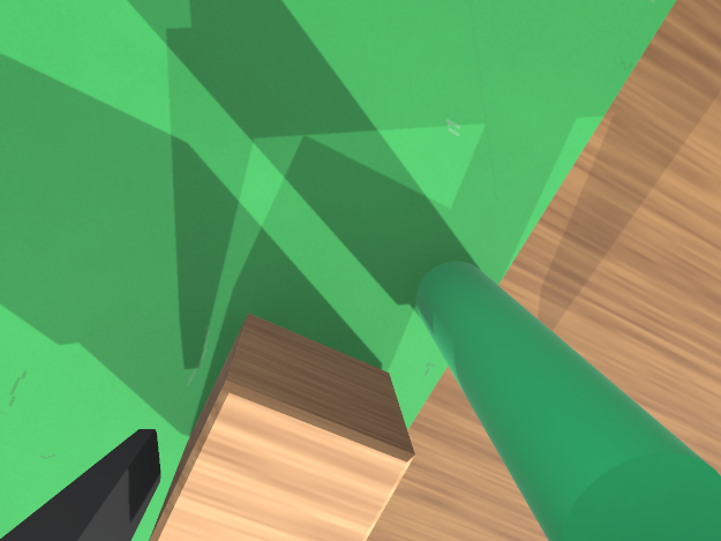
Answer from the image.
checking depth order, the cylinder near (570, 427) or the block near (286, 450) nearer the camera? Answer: Closer: the cylinder
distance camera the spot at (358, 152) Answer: It's about 5.1 inches away.
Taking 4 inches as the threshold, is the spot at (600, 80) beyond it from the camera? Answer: Yes.
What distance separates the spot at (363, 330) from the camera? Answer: Somewhere near 5.5 inches.
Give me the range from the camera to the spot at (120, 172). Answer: The camera is 4.9 inches from the spot at (120, 172).
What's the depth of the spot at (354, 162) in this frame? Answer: Its depth is about 5.1 inches.
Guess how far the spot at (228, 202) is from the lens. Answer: 5.1 inches.
